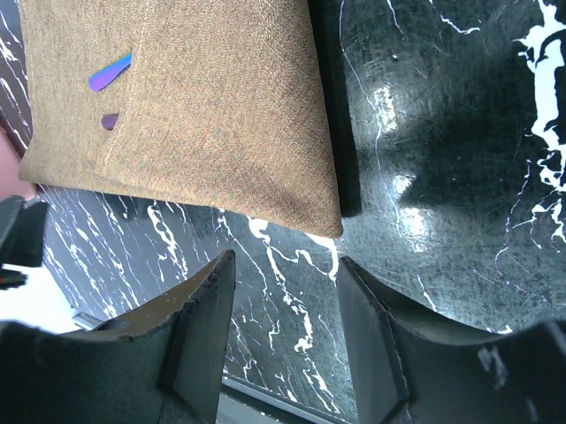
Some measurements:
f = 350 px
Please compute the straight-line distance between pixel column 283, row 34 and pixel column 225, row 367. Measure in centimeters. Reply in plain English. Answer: Going straight from pixel column 283, row 34 to pixel column 225, row 367 covers 34.2 centimeters.
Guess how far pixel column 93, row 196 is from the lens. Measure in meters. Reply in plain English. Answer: From the viewpoint of this photo, pixel column 93, row 196 is 0.380 meters away.
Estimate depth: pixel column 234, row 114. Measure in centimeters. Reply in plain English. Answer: Pixel column 234, row 114 sits 18.0 centimeters from the camera.
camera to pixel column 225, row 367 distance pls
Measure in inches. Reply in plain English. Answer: Relative to the camera, pixel column 225, row 367 sits at a depth of 14.7 inches.
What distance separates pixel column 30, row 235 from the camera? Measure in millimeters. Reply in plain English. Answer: The distance between the lens and pixel column 30, row 235 is 399 millimeters.
